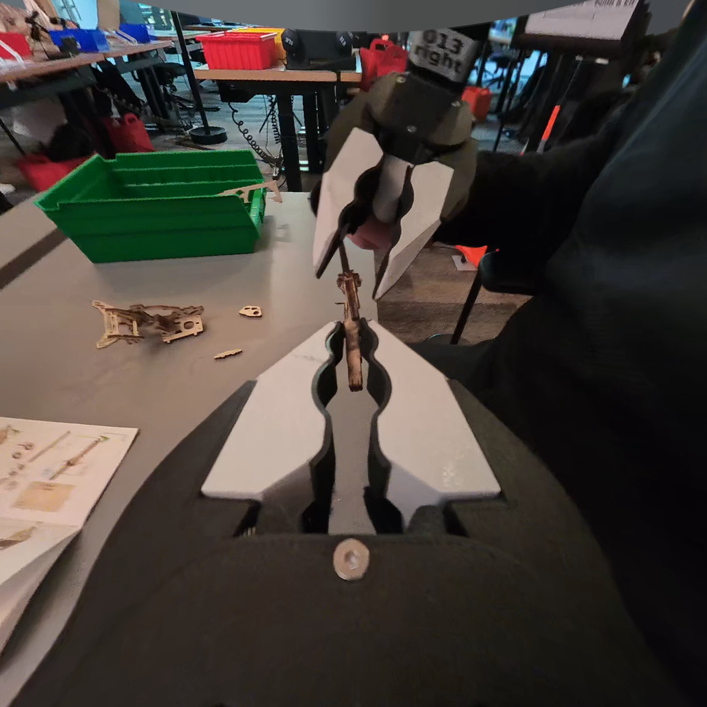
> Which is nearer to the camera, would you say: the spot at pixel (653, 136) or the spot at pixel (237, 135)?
the spot at pixel (653, 136)
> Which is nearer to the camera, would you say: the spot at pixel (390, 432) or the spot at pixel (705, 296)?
the spot at pixel (390, 432)
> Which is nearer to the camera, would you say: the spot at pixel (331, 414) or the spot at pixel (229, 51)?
the spot at pixel (331, 414)
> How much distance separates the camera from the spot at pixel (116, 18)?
~2466 mm
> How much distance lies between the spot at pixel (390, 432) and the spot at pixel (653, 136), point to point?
~245 mm
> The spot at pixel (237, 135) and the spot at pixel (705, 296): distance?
~4339 mm
